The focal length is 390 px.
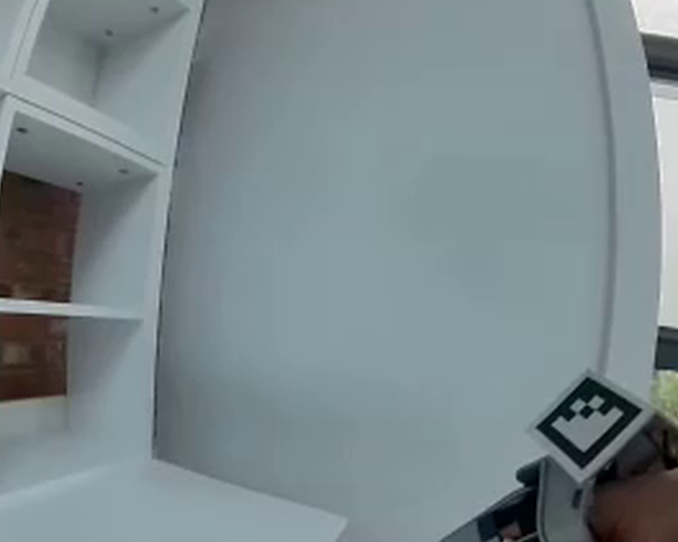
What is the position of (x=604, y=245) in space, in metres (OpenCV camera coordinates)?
(0.535, -0.075, 0.733)

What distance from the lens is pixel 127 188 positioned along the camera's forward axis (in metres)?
0.67

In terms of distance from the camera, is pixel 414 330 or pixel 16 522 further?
pixel 414 330

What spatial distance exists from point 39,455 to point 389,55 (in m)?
1.14

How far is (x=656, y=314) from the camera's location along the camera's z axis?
0.66 metres

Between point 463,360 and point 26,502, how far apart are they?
80.2 centimetres

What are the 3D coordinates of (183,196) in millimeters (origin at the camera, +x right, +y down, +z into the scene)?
(-441, -229, 1094)

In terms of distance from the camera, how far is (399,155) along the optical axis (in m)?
0.90

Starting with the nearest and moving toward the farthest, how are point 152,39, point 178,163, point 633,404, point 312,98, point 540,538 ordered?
1. point 540,538
2. point 633,404
3. point 152,39
4. point 312,98
5. point 178,163

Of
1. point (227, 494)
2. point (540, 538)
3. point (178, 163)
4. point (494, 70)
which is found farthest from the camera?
point (178, 163)

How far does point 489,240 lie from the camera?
2.647 feet

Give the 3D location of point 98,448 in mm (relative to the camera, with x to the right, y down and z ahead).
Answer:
(-440, 305, 573)

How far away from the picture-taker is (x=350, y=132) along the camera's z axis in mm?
955

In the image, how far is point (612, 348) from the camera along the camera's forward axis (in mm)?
672

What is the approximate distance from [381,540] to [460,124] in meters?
0.96

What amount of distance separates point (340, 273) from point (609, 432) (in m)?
0.72

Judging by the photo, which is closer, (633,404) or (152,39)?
(633,404)

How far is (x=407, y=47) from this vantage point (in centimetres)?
95.3

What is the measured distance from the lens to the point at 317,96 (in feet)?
3.30

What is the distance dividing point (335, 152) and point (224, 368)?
0.60 m

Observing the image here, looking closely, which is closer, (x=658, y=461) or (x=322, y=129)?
(x=658, y=461)

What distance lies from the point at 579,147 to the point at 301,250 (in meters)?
0.65

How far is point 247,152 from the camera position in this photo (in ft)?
3.42
